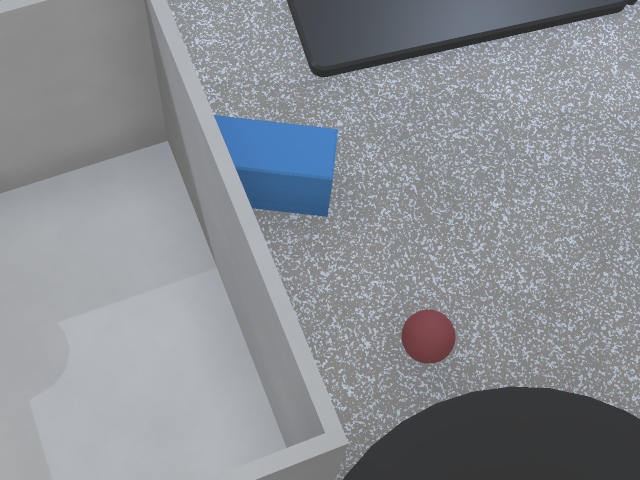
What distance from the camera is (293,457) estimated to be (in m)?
0.409

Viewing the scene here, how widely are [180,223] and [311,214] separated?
0.082m

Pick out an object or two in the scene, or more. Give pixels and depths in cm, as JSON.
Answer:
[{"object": "ball", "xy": [428, 336], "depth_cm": 58.0}]

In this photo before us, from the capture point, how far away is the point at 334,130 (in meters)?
0.606

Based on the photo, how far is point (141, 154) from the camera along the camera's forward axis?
0.649 m

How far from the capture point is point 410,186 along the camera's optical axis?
65.4cm

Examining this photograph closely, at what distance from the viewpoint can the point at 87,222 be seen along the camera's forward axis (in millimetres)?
628

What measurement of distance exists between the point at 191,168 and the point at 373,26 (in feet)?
0.626

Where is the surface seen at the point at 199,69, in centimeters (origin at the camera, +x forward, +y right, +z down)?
(68.1, -8.1, -11.4)

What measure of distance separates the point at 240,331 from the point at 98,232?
10.9cm

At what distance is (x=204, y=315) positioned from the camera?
60.7 centimetres

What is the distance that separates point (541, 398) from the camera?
58.6 centimetres

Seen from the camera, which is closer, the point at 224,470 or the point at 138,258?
the point at 224,470

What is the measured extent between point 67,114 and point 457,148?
250mm

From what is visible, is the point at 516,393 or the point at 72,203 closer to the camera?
the point at 516,393

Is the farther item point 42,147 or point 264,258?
point 42,147

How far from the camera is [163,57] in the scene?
522mm

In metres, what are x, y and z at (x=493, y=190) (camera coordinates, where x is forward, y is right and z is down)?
(0.656, 0.112, -0.032)
